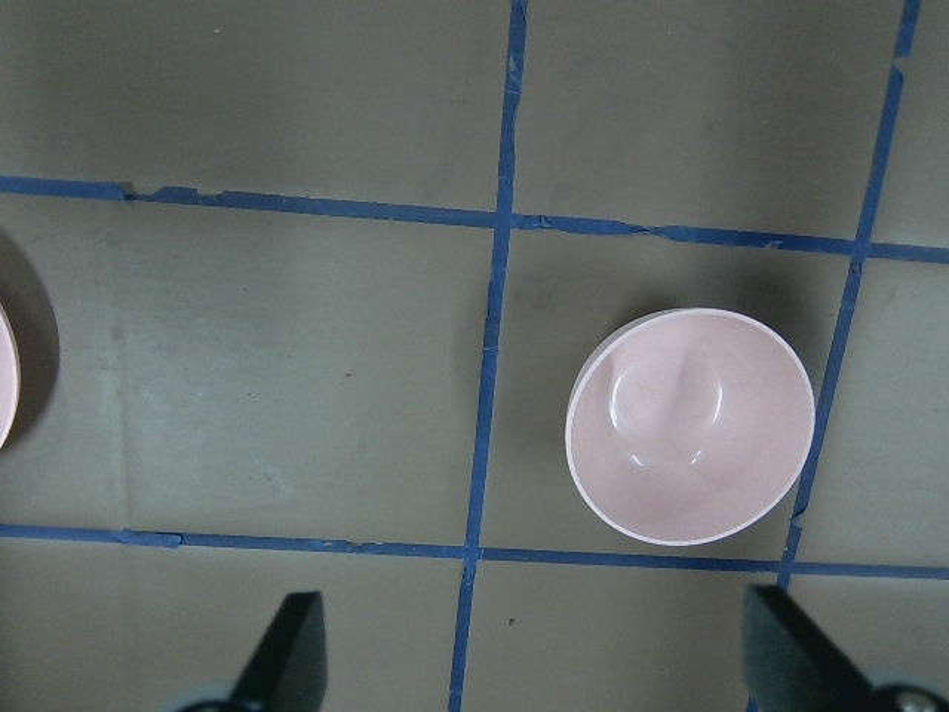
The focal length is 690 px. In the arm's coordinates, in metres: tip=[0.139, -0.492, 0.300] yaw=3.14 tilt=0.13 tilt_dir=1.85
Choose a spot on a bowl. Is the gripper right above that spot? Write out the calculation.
Bowl: at (690, 414)
Going straight down, the gripper lands at: (480, 347)
Offset right in the image: about 0.143 m
Offset up in the image: about -0.051 m
Image right, in the arm's axes = (cos(yaw), sin(yaw)) = (cos(3.14), sin(3.14)) = (-1.000, 0.002)
Image up, in the arm's axes = (-sin(yaw), cos(yaw)) = (-0.002, -1.000)
Move = offset right * image right + offset up * image up = 0.143 * (-1.000, 0.002) + (-0.051) * (-0.002, -1.000) = (-0.143, 0.051) m
Target = tip + move = (0.139, -0.492) + (-0.143, 0.051) = (-0.004, -0.441) m
Distance to move = sqrt((-0.143)^2 + 0.051^2) = 0.152 m
Lined up (within 0.02 m)? 0.152 >= 0.02, so no
